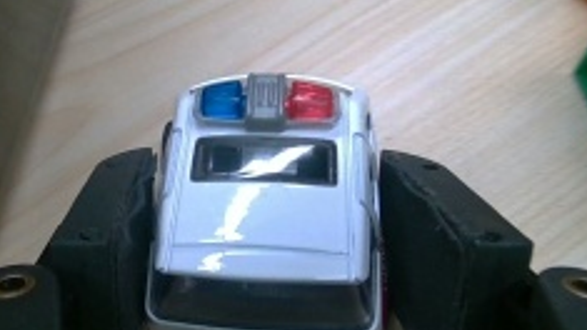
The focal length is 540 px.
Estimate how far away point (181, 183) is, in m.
0.082
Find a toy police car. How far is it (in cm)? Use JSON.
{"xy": [263, 298], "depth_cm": 7.6}
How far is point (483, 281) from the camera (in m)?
0.067
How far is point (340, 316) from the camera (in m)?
0.075
